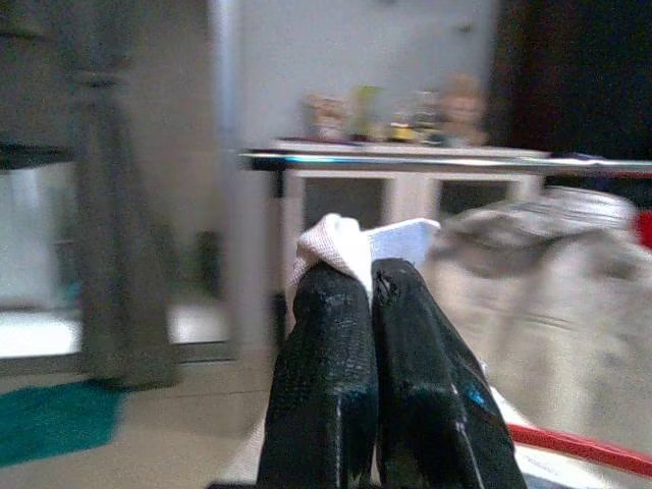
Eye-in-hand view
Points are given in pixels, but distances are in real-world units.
The segment joining the spot at pixel column 638, row 296 and the spot at pixel column 278, row 313 has a length of 444 millimetres.
The real-world distance between the spot at pixel column 69, row 21 and the spot at pixel column 533, row 339 is approximately 1222 millimetres.
Looking through the camera, the spot at pixel column 638, row 296 is about 502 millimetres away.
The estimated depth of the spot at pixel column 493, row 255 from the camera is 599 millimetres.
The spot at pixel column 579, row 219 lies at a distance from the spot at pixel column 391, row 255 of about 515 millimetres.
Of the two, the spot at pixel column 69, row 21 and the spot at pixel column 579, row 219, the one nearest the camera is the spot at pixel column 579, row 219.
